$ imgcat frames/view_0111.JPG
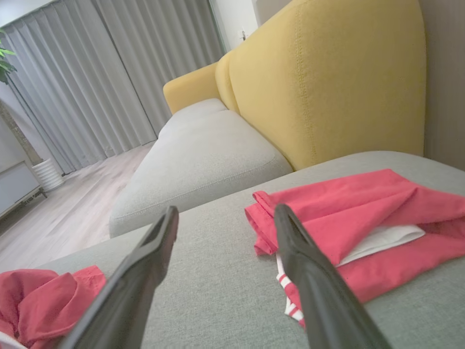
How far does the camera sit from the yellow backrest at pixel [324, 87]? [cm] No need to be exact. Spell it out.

fifty-three centimetres

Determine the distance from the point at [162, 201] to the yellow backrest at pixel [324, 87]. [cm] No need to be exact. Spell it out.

forty-eight centimetres

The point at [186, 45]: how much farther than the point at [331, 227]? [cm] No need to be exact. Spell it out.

three hundred twenty-three centimetres

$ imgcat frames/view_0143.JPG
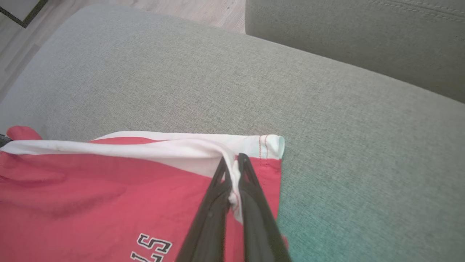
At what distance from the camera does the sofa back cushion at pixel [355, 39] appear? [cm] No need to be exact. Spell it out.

twenty-six centimetres

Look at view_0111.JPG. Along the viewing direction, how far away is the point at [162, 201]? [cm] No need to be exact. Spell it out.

sixty-five centimetres

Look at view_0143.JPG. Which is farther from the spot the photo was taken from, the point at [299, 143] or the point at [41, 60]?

the point at [41, 60]

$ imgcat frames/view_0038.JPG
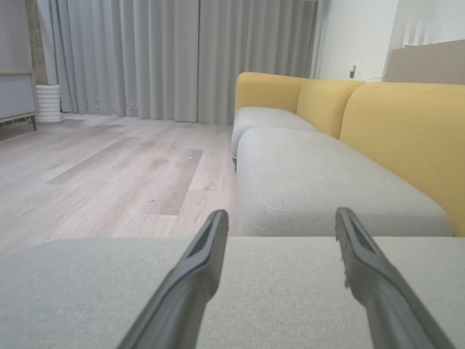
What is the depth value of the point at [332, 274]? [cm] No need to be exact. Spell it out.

thirty-five centimetres

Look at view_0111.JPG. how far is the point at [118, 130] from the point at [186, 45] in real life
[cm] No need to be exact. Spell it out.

one hundred sixty-two centimetres

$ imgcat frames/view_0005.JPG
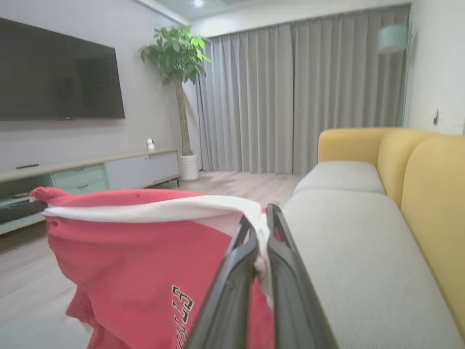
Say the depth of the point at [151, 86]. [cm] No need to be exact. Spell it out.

three hundred thirty-two centimetres

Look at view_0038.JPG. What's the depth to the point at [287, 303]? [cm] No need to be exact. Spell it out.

thirty centimetres

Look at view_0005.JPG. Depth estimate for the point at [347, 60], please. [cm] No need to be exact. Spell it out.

three hundred twelve centimetres

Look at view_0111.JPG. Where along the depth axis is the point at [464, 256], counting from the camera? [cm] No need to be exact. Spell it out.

twenty-one centimetres

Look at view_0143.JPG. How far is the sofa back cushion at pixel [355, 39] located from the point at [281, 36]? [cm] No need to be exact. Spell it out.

thirteen centimetres

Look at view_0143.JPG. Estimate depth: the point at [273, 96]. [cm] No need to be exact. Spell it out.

seventeen centimetres

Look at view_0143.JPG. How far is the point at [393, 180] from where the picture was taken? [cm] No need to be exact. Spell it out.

twelve centimetres

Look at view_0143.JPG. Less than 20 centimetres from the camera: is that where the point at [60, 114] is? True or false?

false

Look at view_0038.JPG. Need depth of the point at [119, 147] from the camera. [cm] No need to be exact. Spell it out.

two hundred forty centimetres

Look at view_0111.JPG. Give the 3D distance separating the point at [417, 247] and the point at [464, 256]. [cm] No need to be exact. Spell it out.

four centimetres

